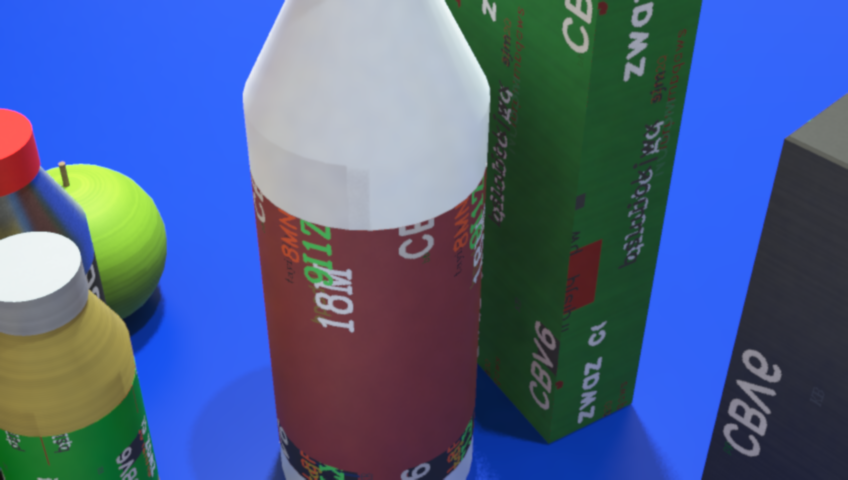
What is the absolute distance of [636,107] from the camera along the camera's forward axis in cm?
35.2

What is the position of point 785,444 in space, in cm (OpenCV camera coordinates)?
(10.2, 5.7, 33.6)

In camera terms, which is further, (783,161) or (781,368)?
(781,368)

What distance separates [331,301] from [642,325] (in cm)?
13.3

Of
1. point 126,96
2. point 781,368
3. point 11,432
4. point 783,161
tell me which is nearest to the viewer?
point 783,161

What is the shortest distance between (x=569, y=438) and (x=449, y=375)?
0.09 metres

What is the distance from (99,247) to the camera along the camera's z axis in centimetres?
44.2

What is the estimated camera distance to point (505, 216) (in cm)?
40.5

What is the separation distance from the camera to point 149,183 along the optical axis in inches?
21.78

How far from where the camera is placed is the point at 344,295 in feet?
1.11

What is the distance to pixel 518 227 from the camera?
1.311 feet

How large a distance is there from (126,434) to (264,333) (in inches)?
4.55

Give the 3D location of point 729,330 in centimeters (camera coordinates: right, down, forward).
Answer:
(12.3, 3.6, 48.1)

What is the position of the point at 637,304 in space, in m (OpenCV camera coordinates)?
(0.074, 0.022, 0.413)

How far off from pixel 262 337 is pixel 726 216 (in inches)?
8.47

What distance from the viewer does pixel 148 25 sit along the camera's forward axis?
66.4cm

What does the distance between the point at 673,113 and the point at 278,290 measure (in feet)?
0.43

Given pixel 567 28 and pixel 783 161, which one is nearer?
pixel 783 161

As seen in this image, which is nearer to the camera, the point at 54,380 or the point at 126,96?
the point at 54,380

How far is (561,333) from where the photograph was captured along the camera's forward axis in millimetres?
399

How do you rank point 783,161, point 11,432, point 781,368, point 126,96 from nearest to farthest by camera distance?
point 783,161
point 781,368
point 11,432
point 126,96

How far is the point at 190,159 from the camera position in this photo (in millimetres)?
568

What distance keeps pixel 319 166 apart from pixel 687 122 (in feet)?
1.07
